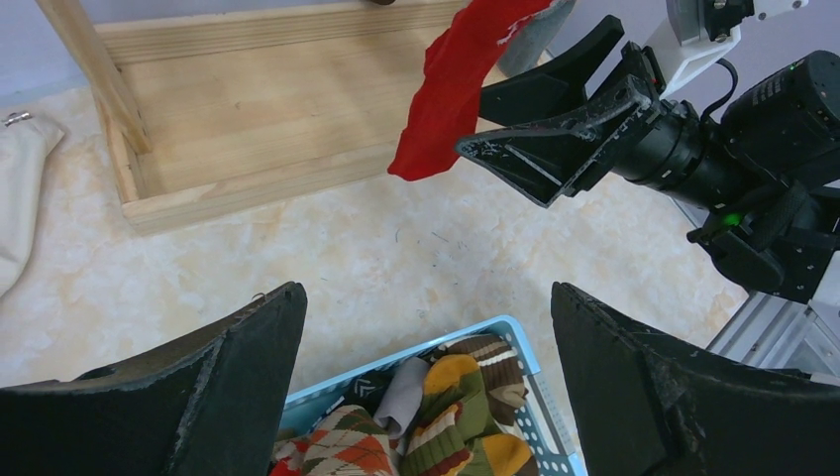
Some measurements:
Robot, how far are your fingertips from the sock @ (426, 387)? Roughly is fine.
Approximately 0.26 m.

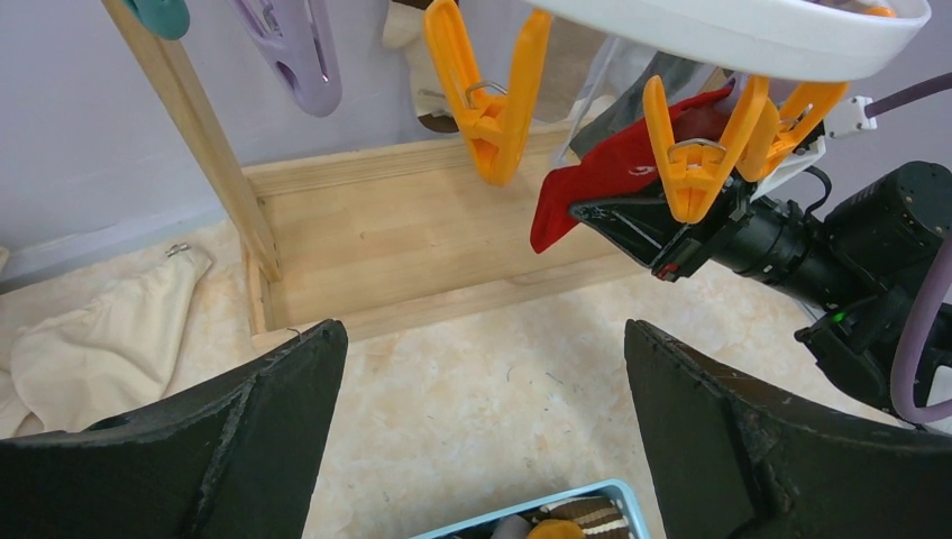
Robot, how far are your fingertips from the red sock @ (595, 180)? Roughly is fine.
Approximately 0.26 m.

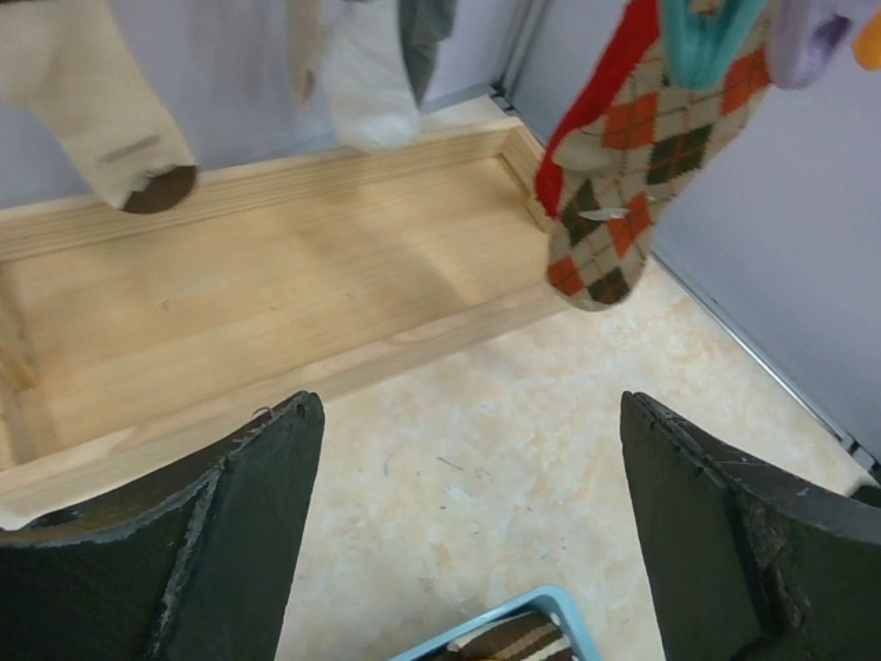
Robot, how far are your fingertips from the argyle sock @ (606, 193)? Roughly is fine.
Approximately 0.26 m.

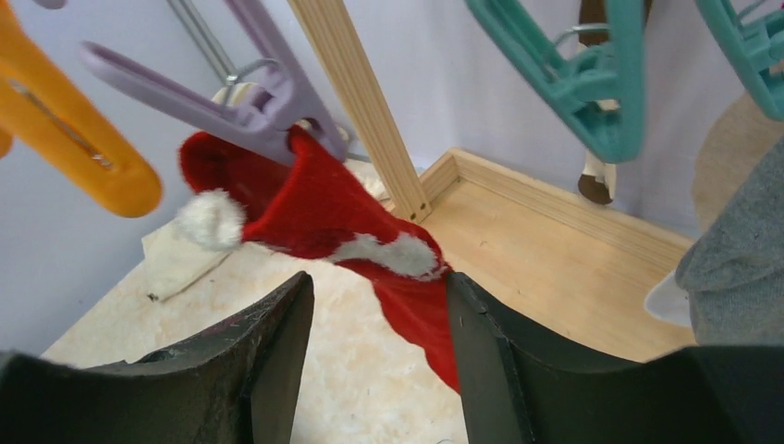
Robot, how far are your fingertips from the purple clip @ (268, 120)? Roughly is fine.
Approximately 0.07 m.

